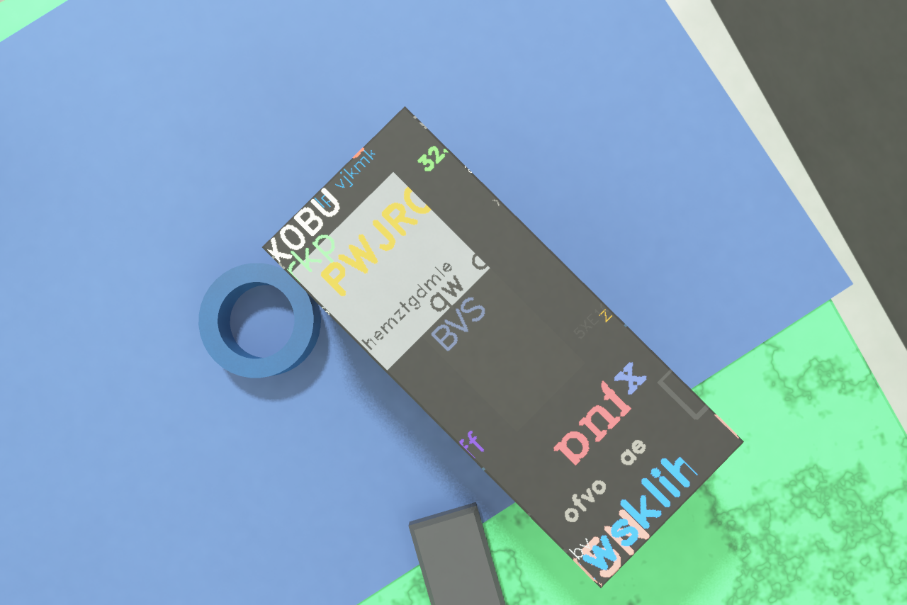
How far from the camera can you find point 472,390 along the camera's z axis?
270 mm

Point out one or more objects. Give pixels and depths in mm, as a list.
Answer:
- box (503, 346): 270 mm

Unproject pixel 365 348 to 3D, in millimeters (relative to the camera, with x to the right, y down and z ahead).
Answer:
(-29, 15, 270)

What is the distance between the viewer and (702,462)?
0.268 m

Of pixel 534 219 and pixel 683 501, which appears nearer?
pixel 683 501

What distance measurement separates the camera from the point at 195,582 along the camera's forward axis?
14.10 inches

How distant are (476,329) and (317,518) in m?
0.140

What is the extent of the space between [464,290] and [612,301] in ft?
0.373

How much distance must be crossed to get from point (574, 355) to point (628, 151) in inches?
5.26

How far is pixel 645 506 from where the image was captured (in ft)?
0.878

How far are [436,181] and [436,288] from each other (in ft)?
0.116

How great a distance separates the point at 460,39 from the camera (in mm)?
369

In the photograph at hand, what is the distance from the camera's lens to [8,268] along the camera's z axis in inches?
14.36

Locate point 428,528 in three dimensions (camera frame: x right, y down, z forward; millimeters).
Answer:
(-11, 95, 347)

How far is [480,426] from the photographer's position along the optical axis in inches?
10.59

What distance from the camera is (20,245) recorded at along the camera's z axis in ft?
1.198
